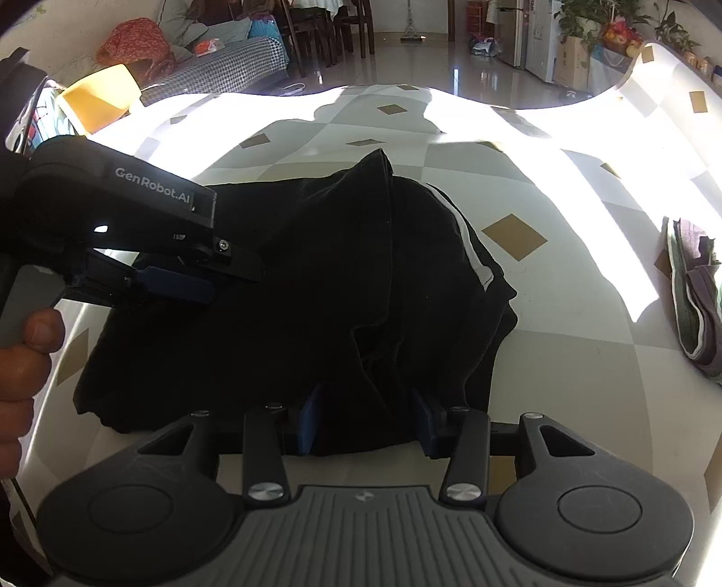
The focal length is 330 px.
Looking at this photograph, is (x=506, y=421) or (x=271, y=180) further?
(x=271, y=180)

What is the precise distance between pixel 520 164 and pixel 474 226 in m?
0.148

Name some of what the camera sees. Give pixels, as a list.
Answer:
- yellow box (99,100)

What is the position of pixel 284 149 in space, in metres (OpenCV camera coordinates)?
(-0.106, -0.222, 0.408)

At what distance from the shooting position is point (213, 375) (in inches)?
6.65

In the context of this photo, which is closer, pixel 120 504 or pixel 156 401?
pixel 120 504

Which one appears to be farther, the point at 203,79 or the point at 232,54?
the point at 232,54

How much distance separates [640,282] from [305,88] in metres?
2.001

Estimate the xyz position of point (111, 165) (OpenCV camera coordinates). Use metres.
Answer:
(-0.083, -0.049, 0.080)

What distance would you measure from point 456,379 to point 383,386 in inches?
1.23

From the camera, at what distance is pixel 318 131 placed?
18.06 inches

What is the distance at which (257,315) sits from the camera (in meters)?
0.186

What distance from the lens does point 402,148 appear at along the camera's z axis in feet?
1.191

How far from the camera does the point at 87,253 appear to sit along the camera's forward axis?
112 mm

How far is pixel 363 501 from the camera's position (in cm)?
5.4

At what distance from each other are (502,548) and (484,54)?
3.741 meters

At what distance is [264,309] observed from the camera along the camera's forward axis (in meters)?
0.186

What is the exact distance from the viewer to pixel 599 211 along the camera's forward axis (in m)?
0.268
